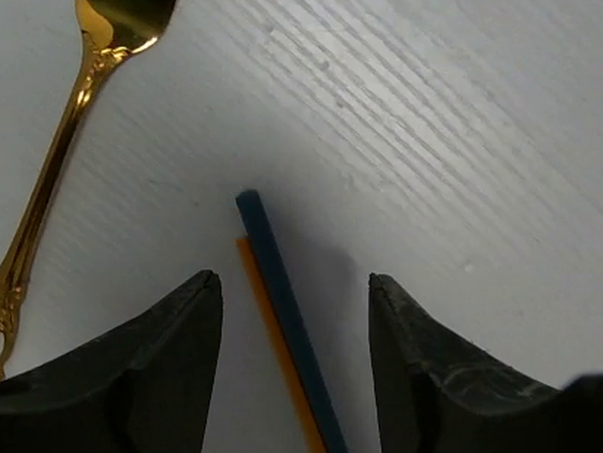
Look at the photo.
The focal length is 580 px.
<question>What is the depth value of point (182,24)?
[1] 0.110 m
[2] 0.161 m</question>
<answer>[2] 0.161 m</answer>
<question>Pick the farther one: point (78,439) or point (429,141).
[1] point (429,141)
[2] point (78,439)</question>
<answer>[1] point (429,141)</answer>
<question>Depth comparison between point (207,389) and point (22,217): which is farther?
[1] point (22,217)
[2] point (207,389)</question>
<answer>[1] point (22,217)</answer>
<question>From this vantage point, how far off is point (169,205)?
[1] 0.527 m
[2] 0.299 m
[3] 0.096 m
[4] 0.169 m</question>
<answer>[4] 0.169 m</answer>
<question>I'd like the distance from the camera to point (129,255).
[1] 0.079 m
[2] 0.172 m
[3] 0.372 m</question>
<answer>[2] 0.172 m</answer>
